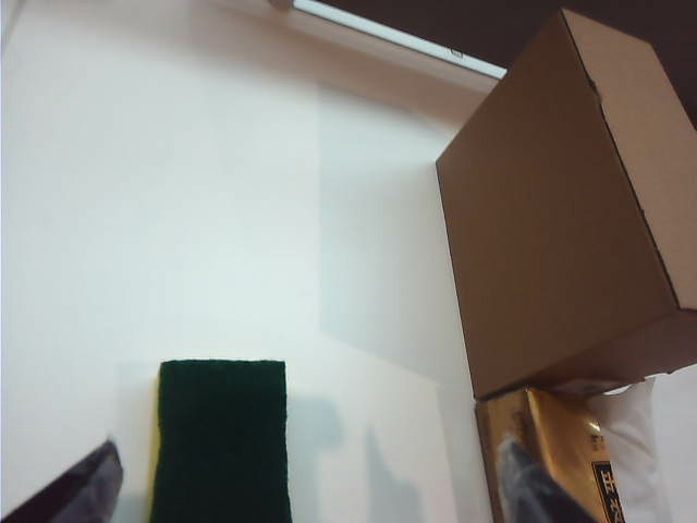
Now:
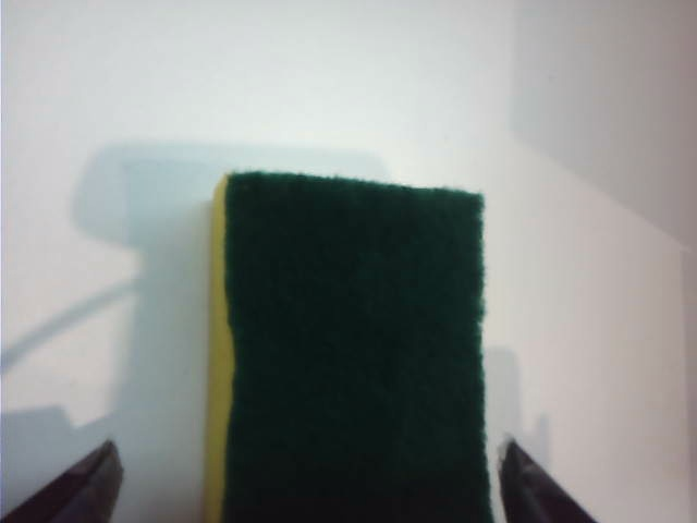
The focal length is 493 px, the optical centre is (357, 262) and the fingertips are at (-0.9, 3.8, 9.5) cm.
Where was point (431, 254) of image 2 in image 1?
[259, 390]
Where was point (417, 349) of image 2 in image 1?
[251, 435]
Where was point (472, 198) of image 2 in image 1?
[279, 363]
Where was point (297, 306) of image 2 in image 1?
[191, 416]
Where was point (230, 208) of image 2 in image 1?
[161, 375]
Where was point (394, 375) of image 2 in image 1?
[239, 447]
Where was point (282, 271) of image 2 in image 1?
[184, 401]
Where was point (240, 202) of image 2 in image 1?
[165, 372]
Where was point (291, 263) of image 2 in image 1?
[188, 397]
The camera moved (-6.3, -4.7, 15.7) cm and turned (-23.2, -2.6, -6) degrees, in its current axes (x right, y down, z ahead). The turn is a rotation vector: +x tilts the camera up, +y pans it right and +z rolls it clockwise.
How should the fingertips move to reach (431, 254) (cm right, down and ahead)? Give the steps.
In image 1: (259, 390)
Lens distortion: small
Corrected for the turn = (259, 390) rotated by (23.2, 2.6, 6) degrees = (282, 178)
Parallax in x = 282 - 431 = -149 px
Pixels from centre = 282 - 357 = -75 px
Depth = (focal length * move right - pixels from centre * move ahead) / parallax = (493 * (-6.3) - (-75) * 15.7) / (-149) = (-3105.9 - (-1177.5)) / (-149) = -1928.4 / (-149) = 12.9 cm
Right of the camera = (x - centre x) * depth / focal length = (431 - 357) * 12.9 / 493 = 1.9 cm
Down from the camera = (y - centre y) * depth / focal length = (254 - 262) * 12.9 / 493 = -0.2 cm
From the fingertips = (right, down, depth) - fingertips = (1.9, -0.2, 12.9) - (-0.9, 3.8, 9.5) = (2.8, -4.0, 3.4) cm
Between the fingers? no
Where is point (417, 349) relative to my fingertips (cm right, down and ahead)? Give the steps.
In image 1: (251, 435)
Lens distortion: small
Corrected for the turn = (251, 435) rotated by (23.2, 2.6, 6) degrees = (273, 218)
Parallax in x = 273 - 417 = -144 px
Pixels from centre = 273 - 357 = -84 px
Depth = (focal length * move right - pixels from centre * move ahead) / parallax = (493 * (-6.3) - (-84) * 15.7) / (-144) = (-3105.9 - (-1318.8)) / (-144) = -1787.1 / (-144) = 12.4 cm
Right of the camera = (x - centre x) * depth / focal length = (417 - 357) * 12.4 / 493 = 1.5 cm
Down from the camera = (y - centre y) * depth / focal length = (349 - 262) * 12.4 / 493 = 2.2 cm
From the fingertips = (right, down, depth) - fingertips = (1.5, 2.2, 12.4) - (-0.9, 3.8, 9.5) = (2.4, -1.6, 2.9) cm
Between the fingers? no
